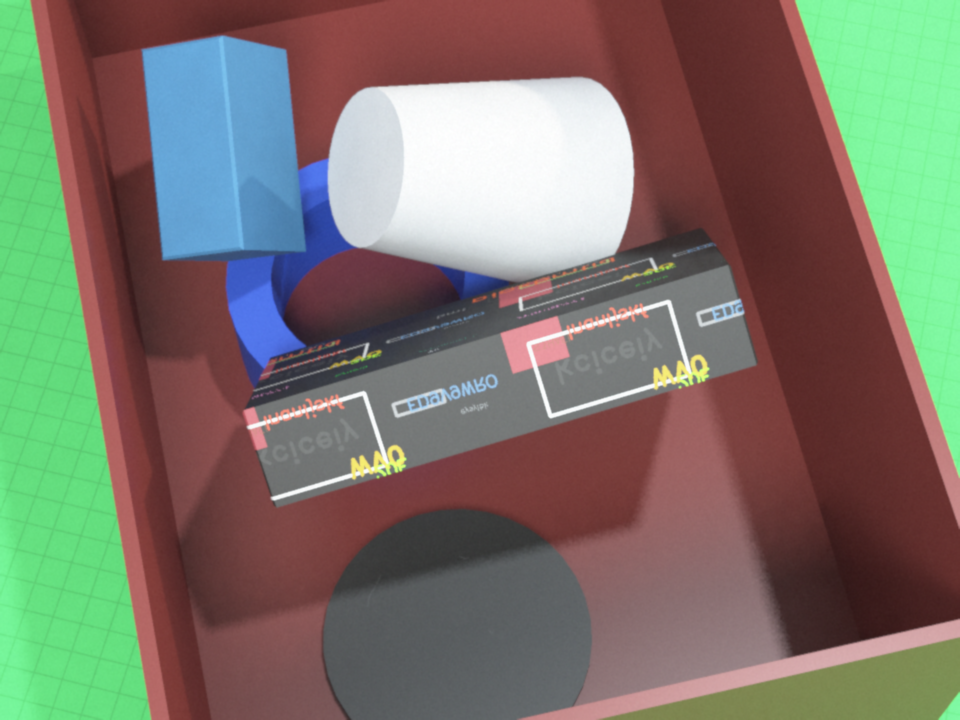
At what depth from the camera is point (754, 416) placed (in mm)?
853

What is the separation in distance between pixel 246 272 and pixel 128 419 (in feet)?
0.421

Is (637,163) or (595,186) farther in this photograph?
(637,163)

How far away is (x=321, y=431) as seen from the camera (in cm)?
70.5

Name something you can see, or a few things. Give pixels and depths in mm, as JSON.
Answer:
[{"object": "box", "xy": [497, 366], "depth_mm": 700}, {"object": "cup", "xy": [484, 174], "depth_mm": 748}]

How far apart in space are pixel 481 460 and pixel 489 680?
0.092m

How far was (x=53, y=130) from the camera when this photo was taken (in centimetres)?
71.7

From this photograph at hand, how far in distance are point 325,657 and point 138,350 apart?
0.462 feet

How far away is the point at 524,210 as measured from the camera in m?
0.758

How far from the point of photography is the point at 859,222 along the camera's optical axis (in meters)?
0.701

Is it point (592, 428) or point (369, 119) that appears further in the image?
point (592, 428)

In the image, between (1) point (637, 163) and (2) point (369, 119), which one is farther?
(1) point (637, 163)

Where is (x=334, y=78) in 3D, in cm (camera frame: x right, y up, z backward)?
(-6.3, 12.2, -91.9)

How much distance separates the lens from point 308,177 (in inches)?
33.24

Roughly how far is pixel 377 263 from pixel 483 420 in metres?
0.193

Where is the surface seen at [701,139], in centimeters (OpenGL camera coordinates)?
(9.5, 9.4, -90.6)

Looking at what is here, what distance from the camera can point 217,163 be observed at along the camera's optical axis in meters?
0.771

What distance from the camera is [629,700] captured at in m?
0.635
